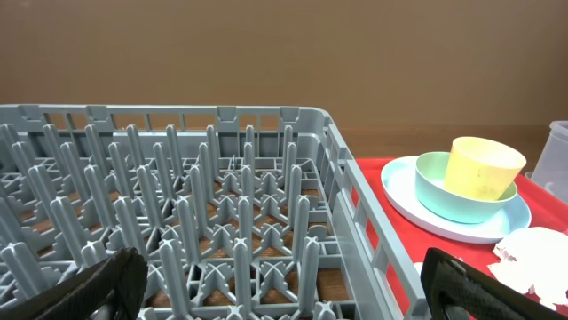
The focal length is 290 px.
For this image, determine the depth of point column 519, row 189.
433mm
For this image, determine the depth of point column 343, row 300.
268mm
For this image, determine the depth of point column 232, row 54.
547mm
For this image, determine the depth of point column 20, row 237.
275mm
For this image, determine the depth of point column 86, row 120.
436mm
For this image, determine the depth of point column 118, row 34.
511mm
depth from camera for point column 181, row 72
554mm
